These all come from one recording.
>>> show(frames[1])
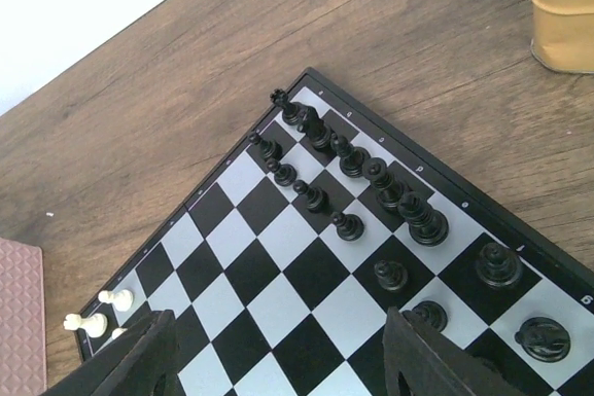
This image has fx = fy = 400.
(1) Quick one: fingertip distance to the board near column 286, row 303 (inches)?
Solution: about 5.7 in
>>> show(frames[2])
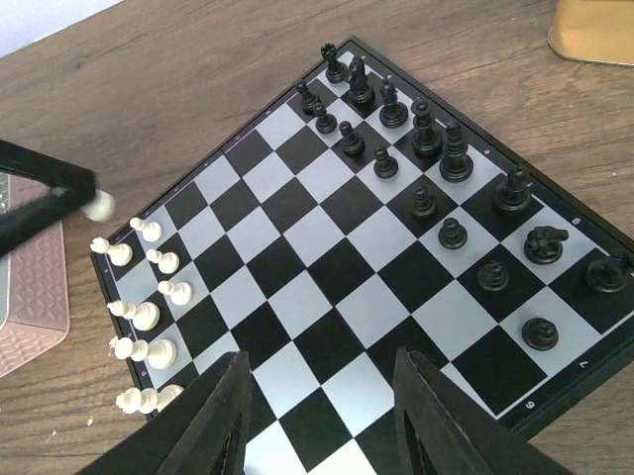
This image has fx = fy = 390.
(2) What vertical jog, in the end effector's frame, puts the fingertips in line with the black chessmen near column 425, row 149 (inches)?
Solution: 0.8 in up
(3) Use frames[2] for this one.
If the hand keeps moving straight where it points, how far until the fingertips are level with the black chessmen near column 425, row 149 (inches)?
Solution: about 6.8 in
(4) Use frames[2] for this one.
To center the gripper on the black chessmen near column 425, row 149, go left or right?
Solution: right
